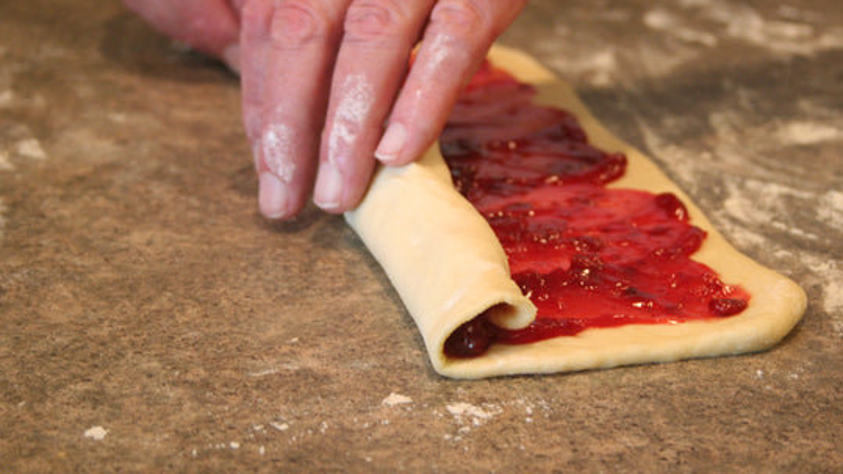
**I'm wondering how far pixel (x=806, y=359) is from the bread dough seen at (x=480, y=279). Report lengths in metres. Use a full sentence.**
The actual distance between the bread dough seen at (x=480, y=279) and pixel (x=806, y=359) is close to 0.099 metres.

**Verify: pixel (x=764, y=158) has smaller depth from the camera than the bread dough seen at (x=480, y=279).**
no

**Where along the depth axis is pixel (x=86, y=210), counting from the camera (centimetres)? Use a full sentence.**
Seen from the camera, pixel (x=86, y=210) lies at a depth of 50.1 centimetres.

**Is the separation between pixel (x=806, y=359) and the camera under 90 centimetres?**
yes

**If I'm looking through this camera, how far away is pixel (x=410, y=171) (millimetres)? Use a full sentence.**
From where the picture was taken, pixel (x=410, y=171) is about 471 millimetres away.

